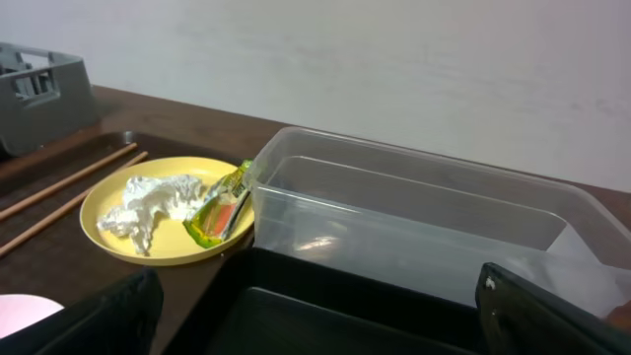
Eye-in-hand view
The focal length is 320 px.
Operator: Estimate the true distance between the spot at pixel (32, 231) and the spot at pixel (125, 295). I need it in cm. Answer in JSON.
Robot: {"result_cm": 31.9}
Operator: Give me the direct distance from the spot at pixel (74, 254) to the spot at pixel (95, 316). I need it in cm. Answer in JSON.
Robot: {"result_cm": 28.4}
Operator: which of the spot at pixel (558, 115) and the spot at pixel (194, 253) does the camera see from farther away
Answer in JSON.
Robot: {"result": "spot at pixel (558, 115)"}
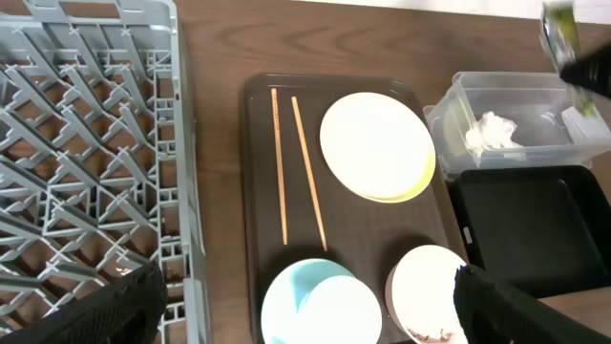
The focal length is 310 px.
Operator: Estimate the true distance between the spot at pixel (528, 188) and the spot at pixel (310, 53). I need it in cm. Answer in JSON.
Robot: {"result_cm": 43.6}
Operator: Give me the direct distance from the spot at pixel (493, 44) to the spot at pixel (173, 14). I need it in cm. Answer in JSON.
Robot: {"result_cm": 63.2}
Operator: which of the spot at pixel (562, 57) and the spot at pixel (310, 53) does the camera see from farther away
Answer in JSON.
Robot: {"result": "spot at pixel (310, 53)"}
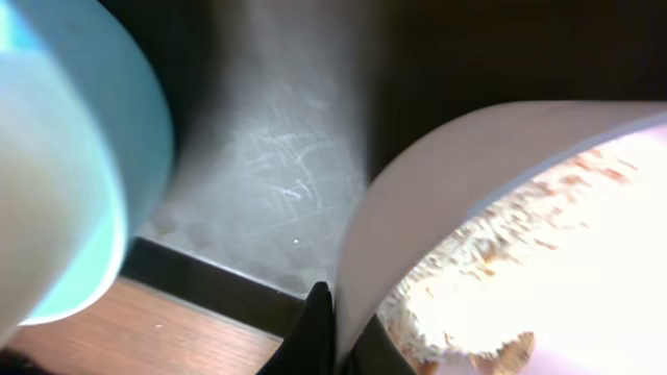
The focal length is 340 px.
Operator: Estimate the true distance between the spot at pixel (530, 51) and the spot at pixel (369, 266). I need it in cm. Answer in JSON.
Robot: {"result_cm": 8.3}
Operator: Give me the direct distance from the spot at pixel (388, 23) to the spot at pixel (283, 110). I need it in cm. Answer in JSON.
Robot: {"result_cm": 4.5}
